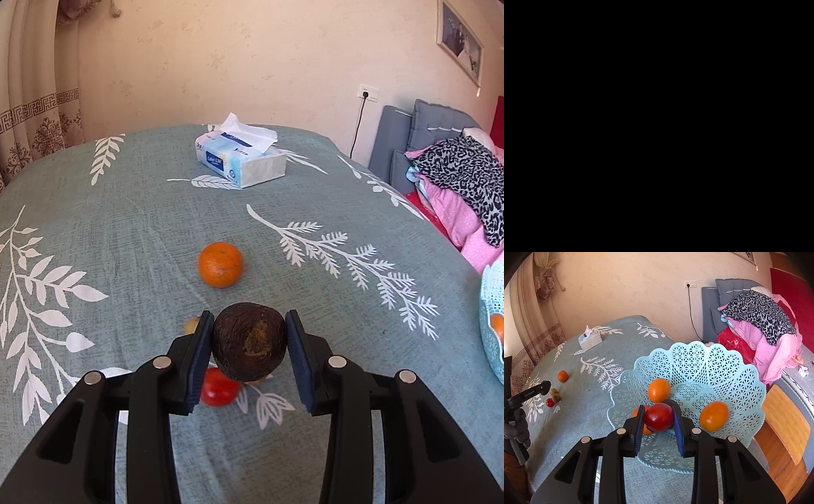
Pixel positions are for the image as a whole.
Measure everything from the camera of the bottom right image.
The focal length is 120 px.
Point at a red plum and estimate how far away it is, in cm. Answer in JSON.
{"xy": [659, 417], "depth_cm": 10.2}
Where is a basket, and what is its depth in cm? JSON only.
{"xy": [697, 360], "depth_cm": 22.2}
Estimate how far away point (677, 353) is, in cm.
23.3
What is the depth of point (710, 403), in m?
0.14
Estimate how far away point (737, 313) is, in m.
0.93
